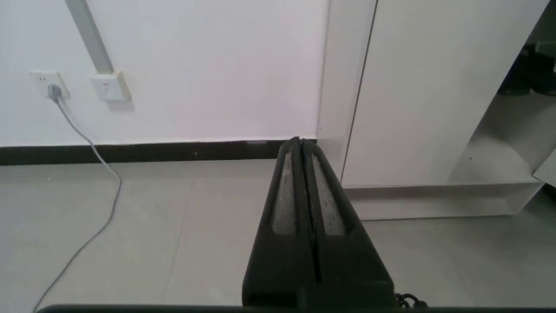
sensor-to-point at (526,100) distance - 70.1 cm
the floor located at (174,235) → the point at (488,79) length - 77.1 cm
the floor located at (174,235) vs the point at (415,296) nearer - the point at (415,296)
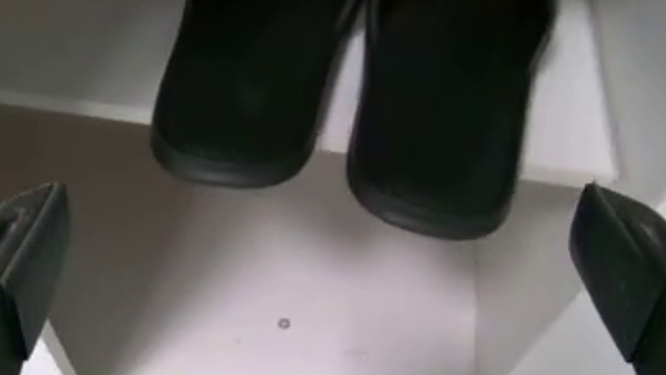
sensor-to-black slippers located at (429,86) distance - 30.7 cm
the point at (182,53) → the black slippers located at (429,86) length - 11.2 cm
